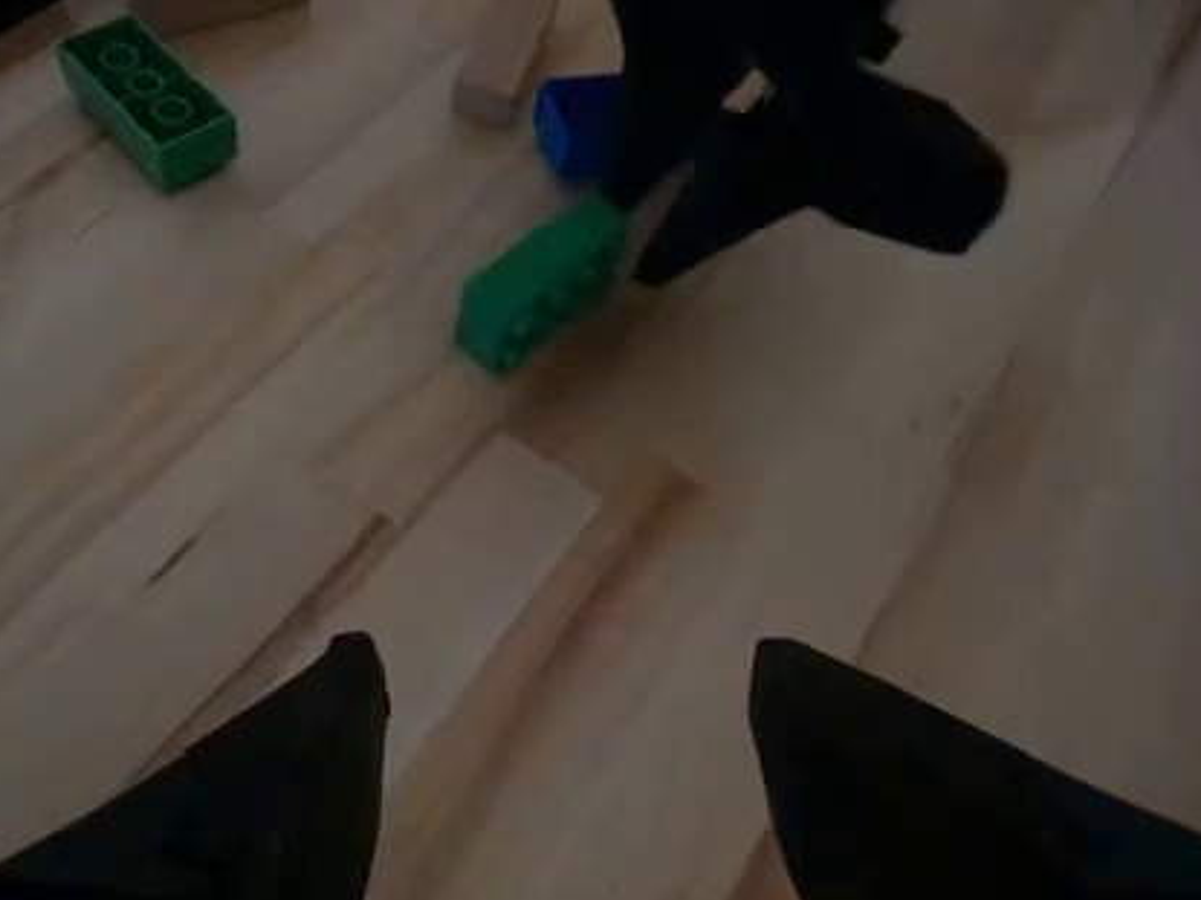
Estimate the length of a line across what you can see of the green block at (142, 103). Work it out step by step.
Actual size ≈ 3.6 cm
Edge pixels: (112, 134), (182, 65)
Size in pixels = √((182 - 112)² + (134 - 65)²) = 98 px
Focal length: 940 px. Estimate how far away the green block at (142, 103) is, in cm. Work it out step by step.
Distance from the camera = focal length · actual size / size in pixels = 940 · 3.6 / 98 = 34.5 cm
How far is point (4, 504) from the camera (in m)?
0.28
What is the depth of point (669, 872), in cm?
25.8
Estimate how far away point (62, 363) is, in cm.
30.0
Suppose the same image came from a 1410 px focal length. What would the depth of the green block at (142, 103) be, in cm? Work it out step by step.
Distance from the camera = focal length · actual size / size in pixels = 1410 · 3.6 / 98 = 51.8 cm
